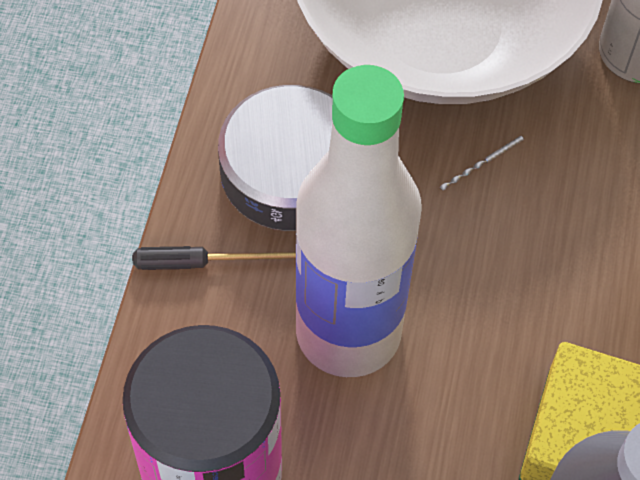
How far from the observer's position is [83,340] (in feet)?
5.976

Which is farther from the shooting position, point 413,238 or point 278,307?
point 278,307

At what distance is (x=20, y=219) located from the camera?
1907mm

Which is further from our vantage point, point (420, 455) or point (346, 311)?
point (420, 455)

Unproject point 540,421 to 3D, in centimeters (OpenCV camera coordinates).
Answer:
(11.4, 9.4, 72.8)

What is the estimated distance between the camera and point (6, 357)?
1808 mm

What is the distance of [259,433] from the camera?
646mm

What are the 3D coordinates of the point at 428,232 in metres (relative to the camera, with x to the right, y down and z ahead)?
(0.064, -0.004, 0.825)

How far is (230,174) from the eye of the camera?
0.803m

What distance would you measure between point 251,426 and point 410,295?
0.611ft

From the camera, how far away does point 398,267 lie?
681 millimetres

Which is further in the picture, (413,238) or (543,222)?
(543,222)

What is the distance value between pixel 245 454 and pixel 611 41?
376 millimetres

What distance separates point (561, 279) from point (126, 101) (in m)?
1.282

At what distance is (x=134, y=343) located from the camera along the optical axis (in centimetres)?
78.7

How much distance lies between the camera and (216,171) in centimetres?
84.2

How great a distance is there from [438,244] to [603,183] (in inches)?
4.32
